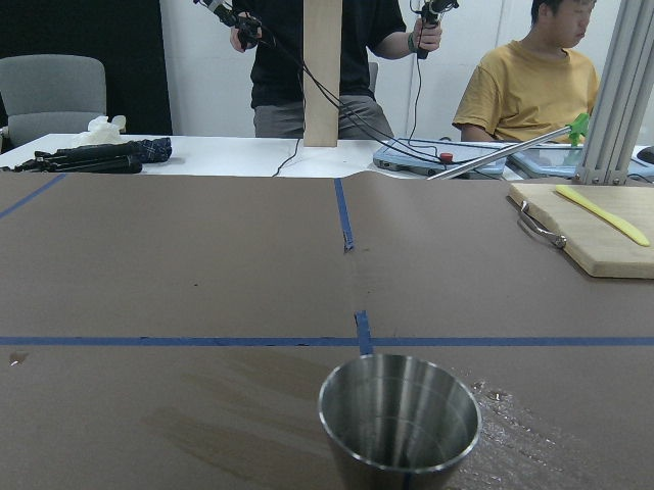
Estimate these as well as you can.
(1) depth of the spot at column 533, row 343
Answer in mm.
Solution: 364
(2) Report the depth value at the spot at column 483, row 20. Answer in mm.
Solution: 2371
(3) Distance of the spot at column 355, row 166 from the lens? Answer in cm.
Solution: 113
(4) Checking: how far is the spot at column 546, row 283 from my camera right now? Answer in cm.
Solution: 45
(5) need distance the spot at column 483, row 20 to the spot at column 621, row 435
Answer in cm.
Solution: 251
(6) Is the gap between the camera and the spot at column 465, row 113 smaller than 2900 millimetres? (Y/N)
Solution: Y
